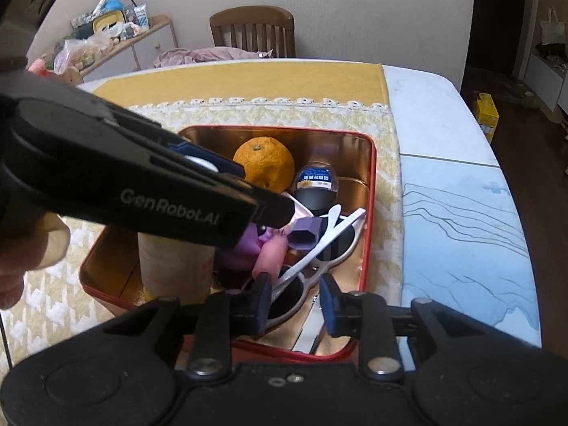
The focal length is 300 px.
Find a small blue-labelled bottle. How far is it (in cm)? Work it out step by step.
Position in the image: (317, 180)
Endpoints: (301, 171), (335, 203)
Span in pixels = √((335 - 301)² + (203 - 171)²) = 47 px
True span ≈ 4.3 cm
Depth = focal length · true span / span in pixels = 300 · 4.3 / 47 = 27.4 cm
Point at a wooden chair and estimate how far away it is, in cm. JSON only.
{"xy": [252, 30], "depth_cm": 107.0}
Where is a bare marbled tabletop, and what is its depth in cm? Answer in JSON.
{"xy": [456, 225], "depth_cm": 25.0}
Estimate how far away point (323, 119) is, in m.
0.377
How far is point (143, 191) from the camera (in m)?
0.074
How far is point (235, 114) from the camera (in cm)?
40.6
